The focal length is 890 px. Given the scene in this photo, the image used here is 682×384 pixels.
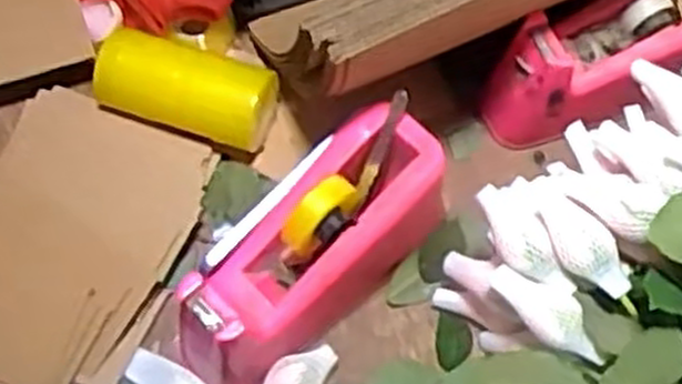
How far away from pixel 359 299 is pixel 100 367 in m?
0.181

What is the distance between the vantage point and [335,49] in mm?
504

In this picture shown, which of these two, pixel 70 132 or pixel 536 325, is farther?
pixel 70 132

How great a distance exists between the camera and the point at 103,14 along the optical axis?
707 mm

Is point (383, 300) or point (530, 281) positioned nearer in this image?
point (530, 281)

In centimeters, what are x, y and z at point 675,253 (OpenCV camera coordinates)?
(18.8, 3.5, 49.1)

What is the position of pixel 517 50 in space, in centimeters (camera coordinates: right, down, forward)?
(12.2, -9.8, 60.8)

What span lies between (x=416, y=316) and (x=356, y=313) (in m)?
0.043

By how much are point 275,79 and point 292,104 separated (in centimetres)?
3.4

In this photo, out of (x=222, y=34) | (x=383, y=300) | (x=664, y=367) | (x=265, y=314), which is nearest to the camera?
(x=664, y=367)

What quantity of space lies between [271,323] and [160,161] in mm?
166

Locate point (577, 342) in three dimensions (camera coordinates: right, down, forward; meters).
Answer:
(0.141, 0.090, 0.524)

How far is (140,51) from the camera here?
0.644 m

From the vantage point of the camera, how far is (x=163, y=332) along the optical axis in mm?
621

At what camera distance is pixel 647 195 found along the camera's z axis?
50.7 centimetres

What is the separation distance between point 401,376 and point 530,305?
4.37 inches

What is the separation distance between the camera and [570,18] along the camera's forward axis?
2.100 feet

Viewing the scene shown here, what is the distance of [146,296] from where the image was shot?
0.617 meters

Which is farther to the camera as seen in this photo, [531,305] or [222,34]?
[222,34]

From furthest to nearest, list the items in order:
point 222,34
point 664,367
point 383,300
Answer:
point 222,34
point 383,300
point 664,367

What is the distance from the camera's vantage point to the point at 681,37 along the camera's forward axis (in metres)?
0.617

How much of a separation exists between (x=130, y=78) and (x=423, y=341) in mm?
285

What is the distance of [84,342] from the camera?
1.987ft
